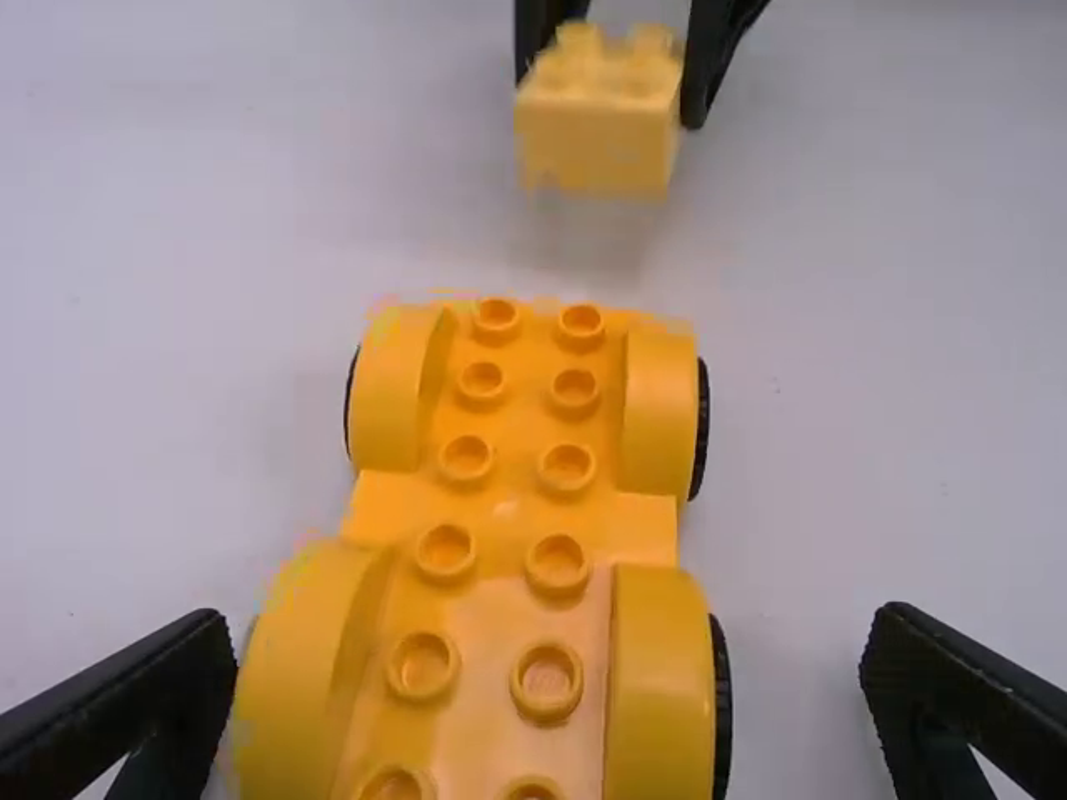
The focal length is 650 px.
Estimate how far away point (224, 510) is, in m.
0.123
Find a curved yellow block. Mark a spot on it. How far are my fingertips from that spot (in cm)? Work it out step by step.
Where the fingertips would meet: pixel (551, 642), depth ≈ 9.5 cm
Curved yellow block: pixel (661, 684), depth ≈ 7.7 cm
Forward = object depth − fingertip depth = 7.7 − 9.5 = -1.8 cm
Right of the fingertips ≈ 1.3 cm
Down from the fingertips ≈ -0.2 cm
Straight-line distance = √(forward² + right² + down²) = √((-1.8)² + 1.3² + (-0.2)²) = 2.2 cm
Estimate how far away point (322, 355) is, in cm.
14.8
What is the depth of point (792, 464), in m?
0.132
